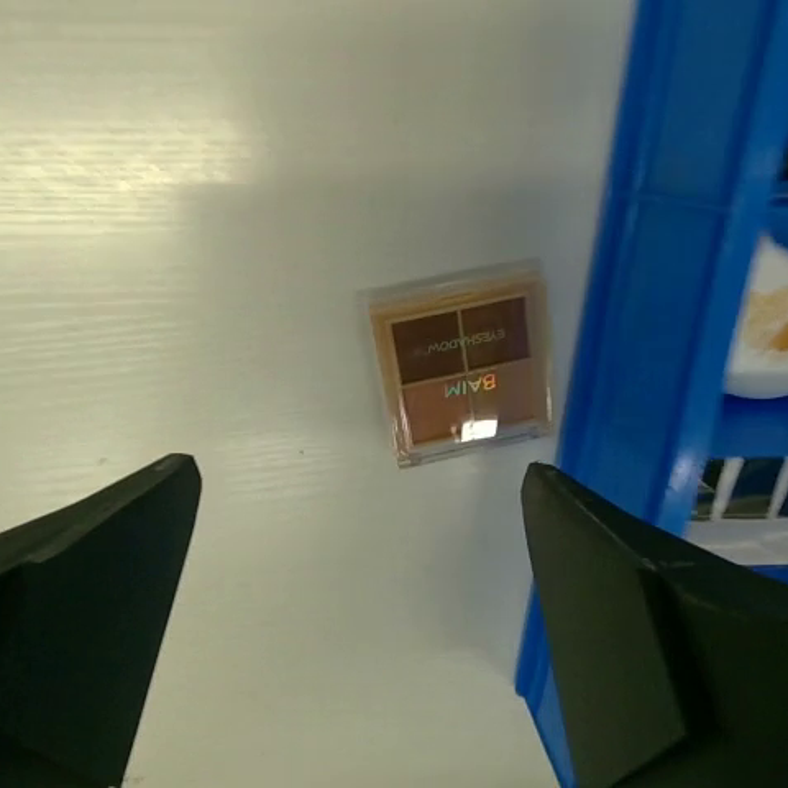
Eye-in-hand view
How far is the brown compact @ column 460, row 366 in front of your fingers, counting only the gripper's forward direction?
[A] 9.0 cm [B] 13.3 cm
[A] 9.0 cm
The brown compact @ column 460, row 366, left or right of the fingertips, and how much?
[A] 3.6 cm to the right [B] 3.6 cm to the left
[A] 3.6 cm to the right
